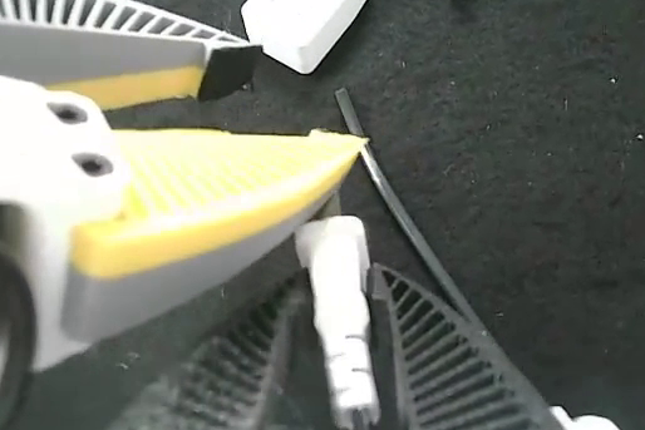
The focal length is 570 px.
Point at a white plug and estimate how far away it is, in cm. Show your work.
Position in the image: (334, 253)
Edge pixels: (326, 219), (370, 421)
Size in pixels = √((370 − 326)² + (421 − 219)²) = 207 px
Real size ≈ 4.3 cm
Distance from the camera = focal length × real size ÷ size in pixels = 570 × 4.3 ÷ 207 = 11.8 cm
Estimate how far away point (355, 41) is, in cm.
22.5
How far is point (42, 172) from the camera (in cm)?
6.3
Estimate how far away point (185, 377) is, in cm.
9.1
